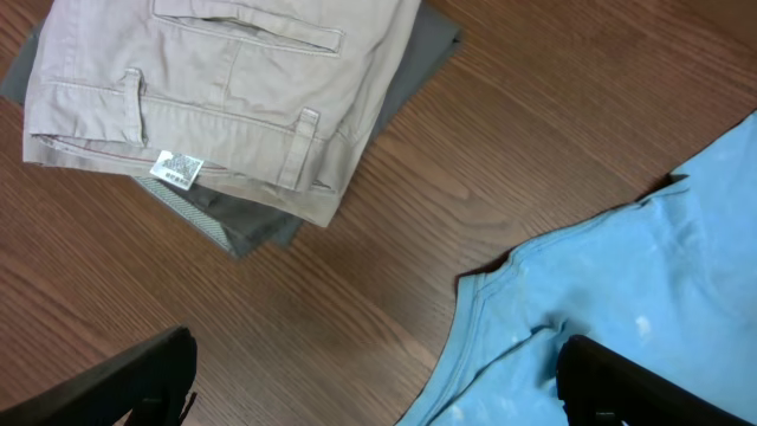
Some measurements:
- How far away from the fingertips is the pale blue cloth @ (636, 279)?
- Around 0.298 m.
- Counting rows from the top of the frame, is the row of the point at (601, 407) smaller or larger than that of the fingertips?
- Larger.
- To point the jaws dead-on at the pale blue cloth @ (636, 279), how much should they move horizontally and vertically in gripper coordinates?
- Right by 0.208 m, down by 0.111 m.
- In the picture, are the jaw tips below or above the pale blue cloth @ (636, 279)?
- Below.
